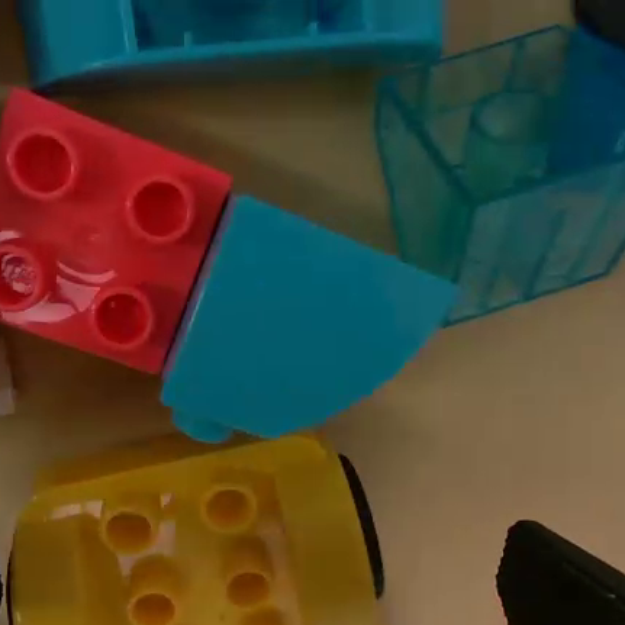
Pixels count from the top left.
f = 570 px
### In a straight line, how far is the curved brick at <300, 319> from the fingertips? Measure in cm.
About 4.3cm

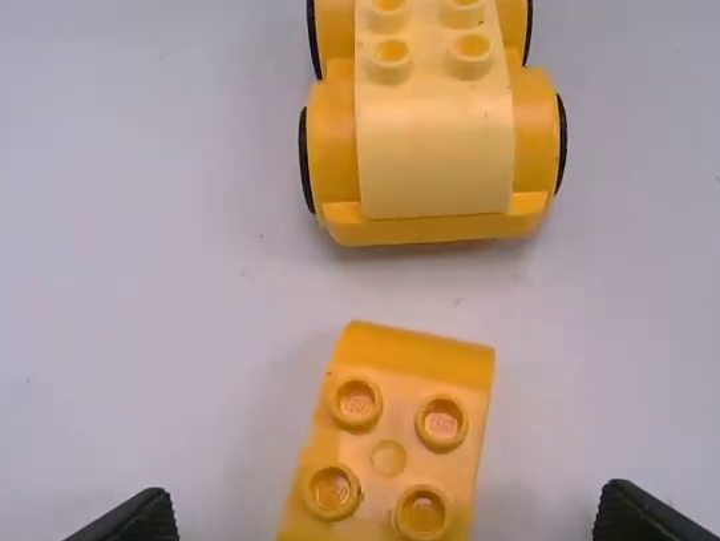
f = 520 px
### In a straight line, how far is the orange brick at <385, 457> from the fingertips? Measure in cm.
About 1.1cm

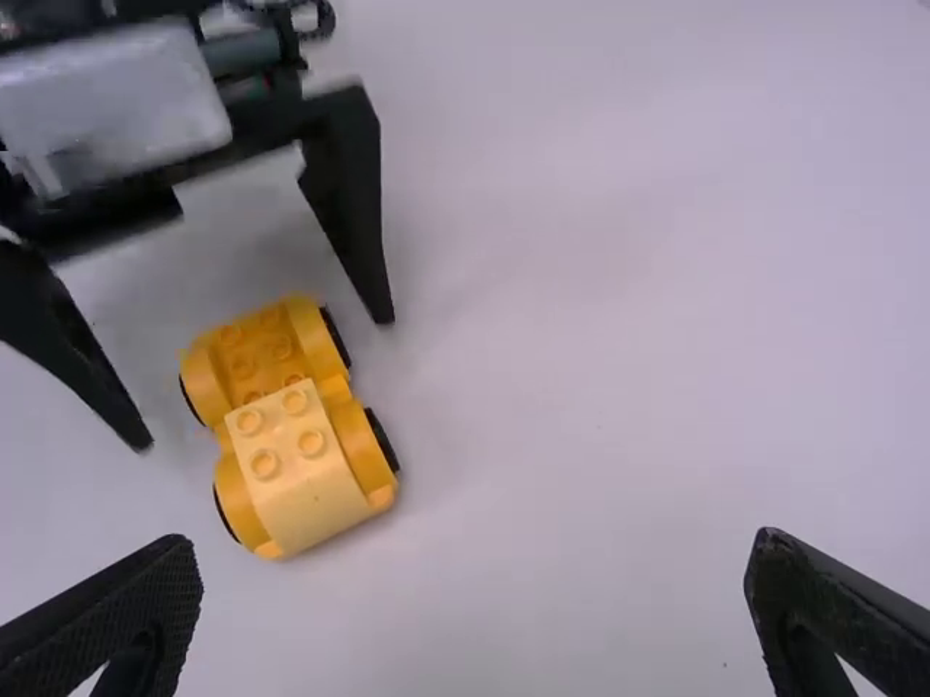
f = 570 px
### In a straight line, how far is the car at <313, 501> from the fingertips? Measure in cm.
About 10.7cm

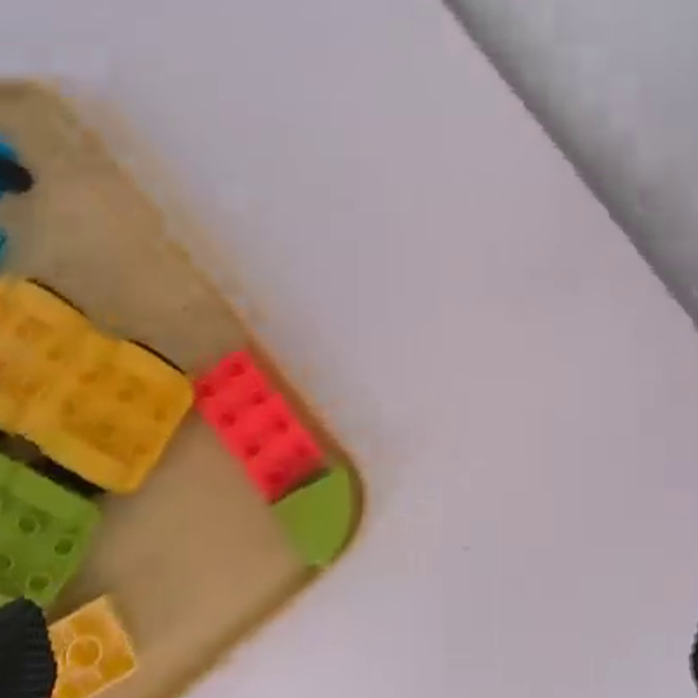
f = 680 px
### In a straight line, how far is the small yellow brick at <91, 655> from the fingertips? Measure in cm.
About 21.5cm

